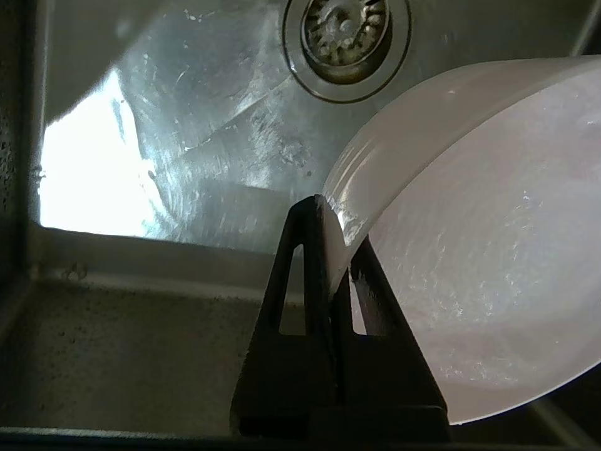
- the spot at pixel (x=25, y=266) z-depth: 13.9 inches
- point-to-point distance the spot at pixel (x=188, y=53)–the spot at pixel (x=25, y=266): 9.4 inches
- the spot at pixel (x=47, y=376) distance from viewpoint: 11.0 inches
- farther target (the spot at pixel (x=188, y=53), the spot at pixel (x=198, y=214)): The spot at pixel (x=198, y=214)
- the spot at pixel (x=202, y=168) distance from viewpoint: 14.6 inches
